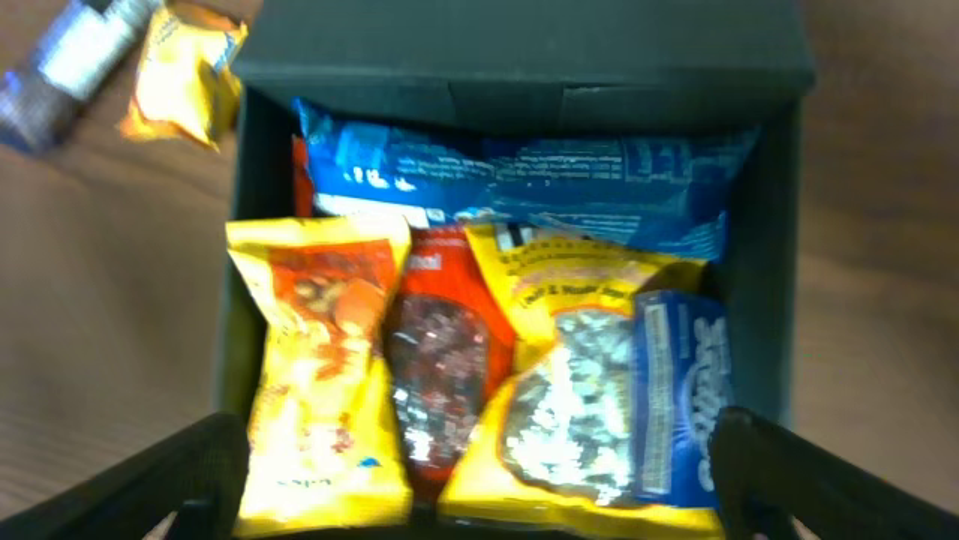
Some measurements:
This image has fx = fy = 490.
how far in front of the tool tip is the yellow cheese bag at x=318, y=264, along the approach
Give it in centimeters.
8.8 cm.
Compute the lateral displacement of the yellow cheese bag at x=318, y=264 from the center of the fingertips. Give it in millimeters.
Left by 57 mm.
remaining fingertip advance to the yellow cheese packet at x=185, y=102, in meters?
0.175 m.
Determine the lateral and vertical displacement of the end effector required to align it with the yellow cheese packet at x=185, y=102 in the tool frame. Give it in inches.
Left by 5.6 in / up by 1.8 in.
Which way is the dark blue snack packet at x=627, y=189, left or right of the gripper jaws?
Right.
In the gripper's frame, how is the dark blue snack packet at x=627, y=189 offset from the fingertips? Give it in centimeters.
Right by 5.4 cm / up by 2.4 cm / forward by 10.0 cm.
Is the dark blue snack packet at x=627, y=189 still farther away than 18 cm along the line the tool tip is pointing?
No.
